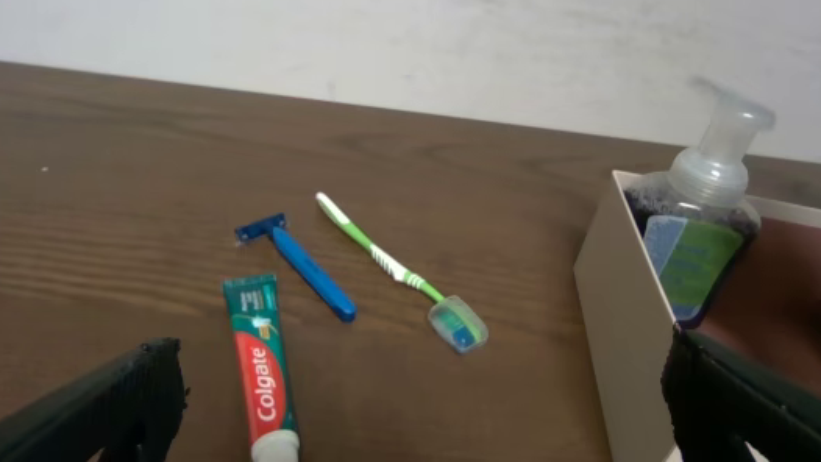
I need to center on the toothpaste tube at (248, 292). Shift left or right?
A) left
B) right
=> A)
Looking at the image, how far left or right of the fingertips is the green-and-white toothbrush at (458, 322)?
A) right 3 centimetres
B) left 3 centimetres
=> A)
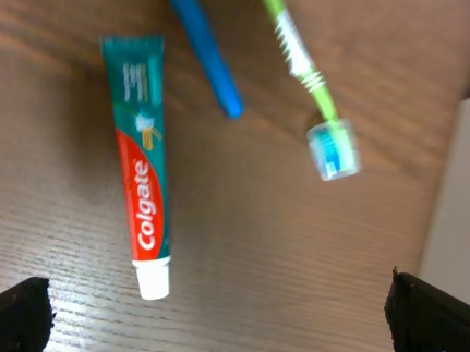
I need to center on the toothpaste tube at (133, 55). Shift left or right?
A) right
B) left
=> B)
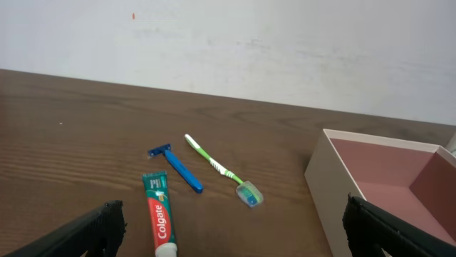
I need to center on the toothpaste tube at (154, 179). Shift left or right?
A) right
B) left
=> B)
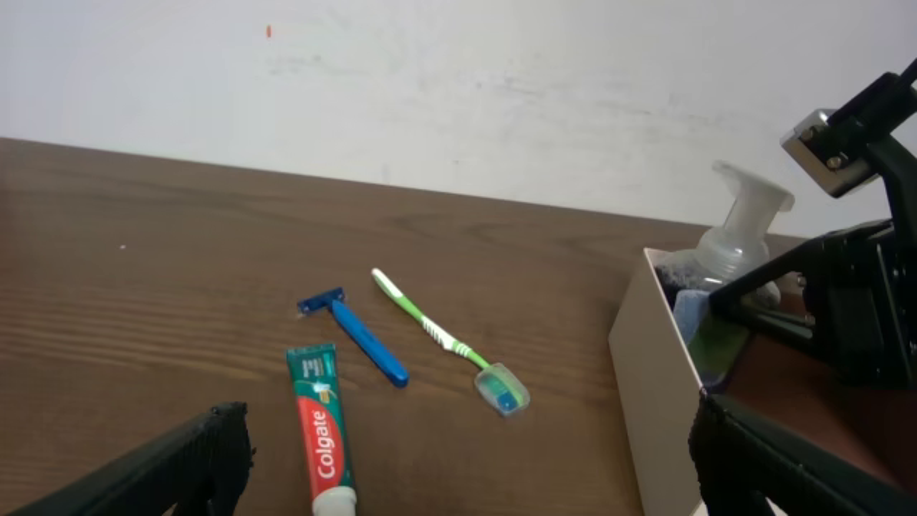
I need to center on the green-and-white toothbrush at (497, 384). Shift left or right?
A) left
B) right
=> B)
